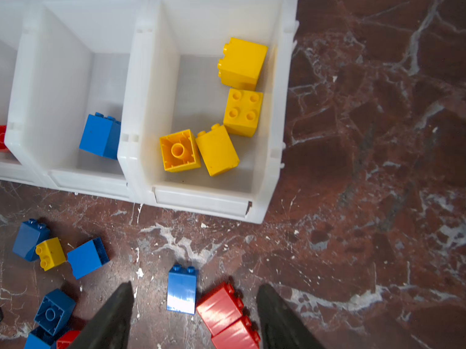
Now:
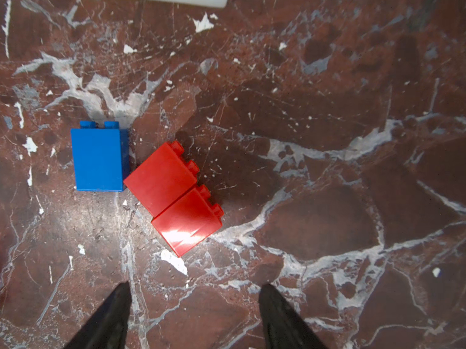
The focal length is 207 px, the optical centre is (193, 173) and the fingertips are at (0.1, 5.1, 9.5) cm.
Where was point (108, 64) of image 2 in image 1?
[191, 232]
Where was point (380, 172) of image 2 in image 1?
[378, 323]
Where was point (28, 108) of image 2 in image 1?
[142, 251]
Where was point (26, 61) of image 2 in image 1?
[147, 226]
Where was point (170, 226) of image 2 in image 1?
[223, 344]
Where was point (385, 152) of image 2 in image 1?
[379, 309]
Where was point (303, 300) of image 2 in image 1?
out of view
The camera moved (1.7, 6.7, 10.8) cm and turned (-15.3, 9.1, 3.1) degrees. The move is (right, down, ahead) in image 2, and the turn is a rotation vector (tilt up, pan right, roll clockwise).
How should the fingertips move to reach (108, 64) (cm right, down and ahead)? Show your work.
Match in image 1: (191, 232)
Lens distortion: small, but non-square pixels can throw off triangulation
Depth by eye ≈ 13.7 cm
Right of the camera ≈ -5.6 cm
Down from the camera ≈ -6.7 cm
From the fingertips = (right, down, depth) - fingertips = (-5.6, -6.7, 13.7) - (0.1, 5.1, 9.5) = (-5.7, -11.8, 4.2) cm
Is that point where the fingertips would close? no
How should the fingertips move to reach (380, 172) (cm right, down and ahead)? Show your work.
Match in image 1: (378, 323)
Lens distortion: small
Corrected for the turn = (378, 323) rotated by (15.3, -9.1, -3.1) degrees = (313, 233)
Disparity in x = 313 - 380 = -67 px
Pixels from centre = 313 - 193 = 120 px
Depth = (focal length · move right - pixels from centre · move ahead) / disparity = (207 · 1.7 - 120 · 10.8) / (-67) = (351.9 - 1296) / (-67) = -944.1 / (-67) = 14.1 cm
Right of the camera = (x - centre x) · depth / focal length = (380 - 193) · 14.1 / 207 = 12.7 cm
Down from the camera = (y - centre y) · depth / focal length = (172 - 173) · 14.1 / 207 = -0.1 cm
From the fingertips = (right, down, depth) - fingertips = (12.7, -0.1, 14.1) - (0.1, 5.1, 9.5) = (12.6, -5.2, 4.6) cm
Is that point where the fingertips would close? no
